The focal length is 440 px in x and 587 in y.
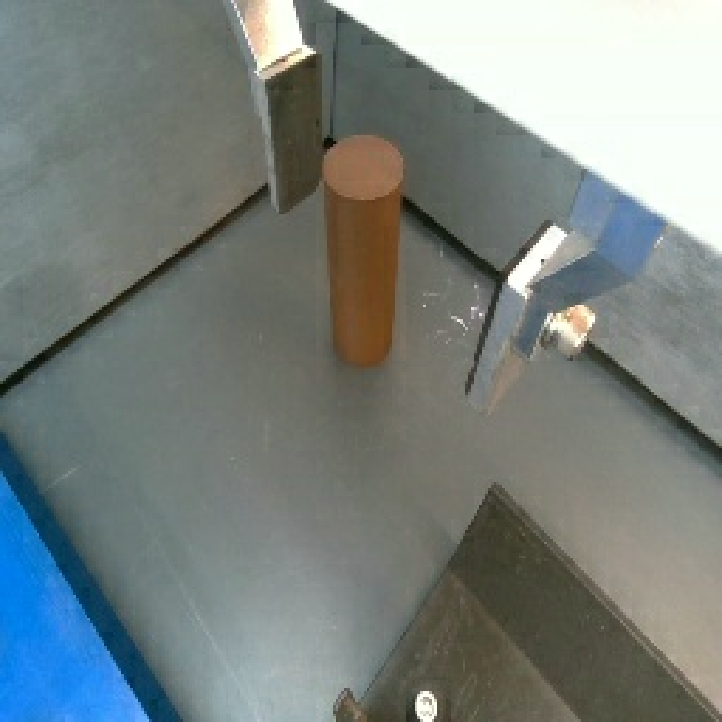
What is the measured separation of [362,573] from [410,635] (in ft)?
0.110

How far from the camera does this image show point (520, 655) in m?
0.205

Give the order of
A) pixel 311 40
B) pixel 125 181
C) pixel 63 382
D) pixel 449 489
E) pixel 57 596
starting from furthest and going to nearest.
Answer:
pixel 311 40
pixel 125 181
pixel 63 382
pixel 449 489
pixel 57 596

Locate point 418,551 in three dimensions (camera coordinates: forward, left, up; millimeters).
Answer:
(235, -35, -75)

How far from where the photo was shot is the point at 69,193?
0.947 feet

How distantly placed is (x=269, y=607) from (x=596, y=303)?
23.9 cm

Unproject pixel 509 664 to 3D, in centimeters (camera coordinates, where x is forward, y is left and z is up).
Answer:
(20.4, -7.3, -10.5)

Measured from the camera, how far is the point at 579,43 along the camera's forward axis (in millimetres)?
64

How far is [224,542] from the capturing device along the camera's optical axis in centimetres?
23.7

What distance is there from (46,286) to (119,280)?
0.043 m

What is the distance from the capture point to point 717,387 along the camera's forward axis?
0.248m

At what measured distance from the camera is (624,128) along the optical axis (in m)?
0.063

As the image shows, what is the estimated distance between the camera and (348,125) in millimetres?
383

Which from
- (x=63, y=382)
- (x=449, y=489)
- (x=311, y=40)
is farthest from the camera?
(x=311, y=40)

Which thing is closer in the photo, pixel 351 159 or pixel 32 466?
pixel 351 159

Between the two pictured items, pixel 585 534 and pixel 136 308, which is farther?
pixel 136 308

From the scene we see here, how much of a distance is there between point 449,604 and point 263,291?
199 millimetres

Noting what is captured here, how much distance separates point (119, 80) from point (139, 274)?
0.326 feet

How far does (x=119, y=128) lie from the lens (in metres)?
0.301

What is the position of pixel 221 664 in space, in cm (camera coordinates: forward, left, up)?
(21.1, 6.3, -10.8)

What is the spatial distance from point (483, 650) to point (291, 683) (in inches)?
3.59

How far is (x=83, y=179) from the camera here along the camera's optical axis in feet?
0.959
